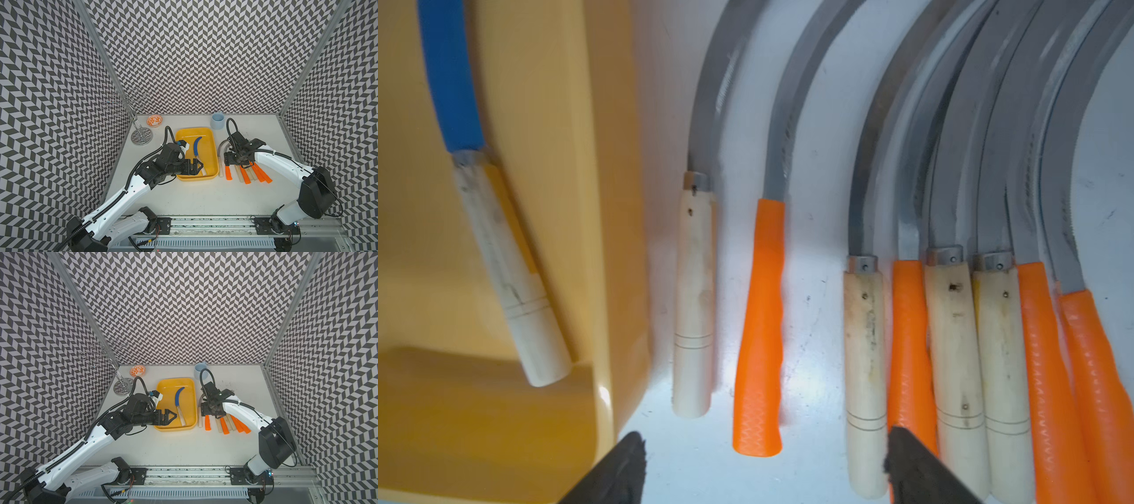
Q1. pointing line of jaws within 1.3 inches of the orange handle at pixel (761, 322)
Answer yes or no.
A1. Yes

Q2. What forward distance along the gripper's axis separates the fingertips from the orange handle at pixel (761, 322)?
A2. Still 3.1 inches.

